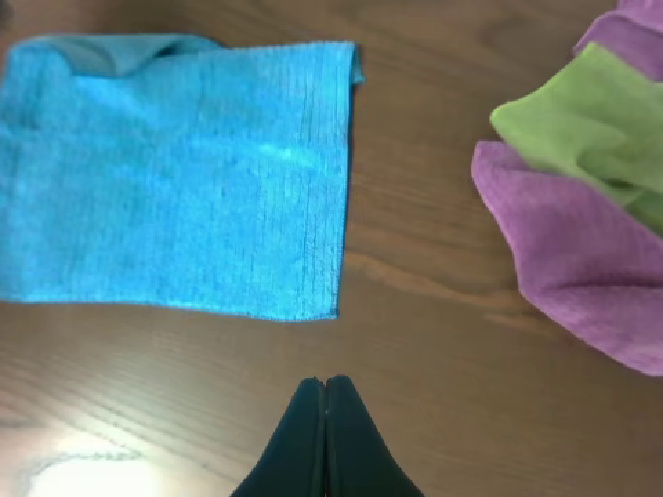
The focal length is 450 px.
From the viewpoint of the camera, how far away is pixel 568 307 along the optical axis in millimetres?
336

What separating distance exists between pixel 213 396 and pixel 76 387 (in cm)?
10.8

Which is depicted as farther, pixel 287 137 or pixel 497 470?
pixel 287 137

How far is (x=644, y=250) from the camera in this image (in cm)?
32.5

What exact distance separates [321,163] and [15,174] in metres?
0.265

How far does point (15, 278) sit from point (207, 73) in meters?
0.237

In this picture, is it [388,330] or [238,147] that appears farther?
[238,147]

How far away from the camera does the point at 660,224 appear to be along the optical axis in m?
0.377

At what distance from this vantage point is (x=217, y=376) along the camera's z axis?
0.350 m

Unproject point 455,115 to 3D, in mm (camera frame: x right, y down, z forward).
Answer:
(110, -120, 404)

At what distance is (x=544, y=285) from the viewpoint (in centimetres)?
34.5

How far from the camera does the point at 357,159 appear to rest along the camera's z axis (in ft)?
1.289

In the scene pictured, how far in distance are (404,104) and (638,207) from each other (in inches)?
8.40

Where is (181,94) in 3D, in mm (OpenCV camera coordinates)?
(-133, -137, 392)

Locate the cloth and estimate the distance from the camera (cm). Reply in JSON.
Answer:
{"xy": [165, 174], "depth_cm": 38.1}

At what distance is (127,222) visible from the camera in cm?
37.2

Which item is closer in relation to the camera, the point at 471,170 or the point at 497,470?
the point at 497,470

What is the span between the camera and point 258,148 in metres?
0.388
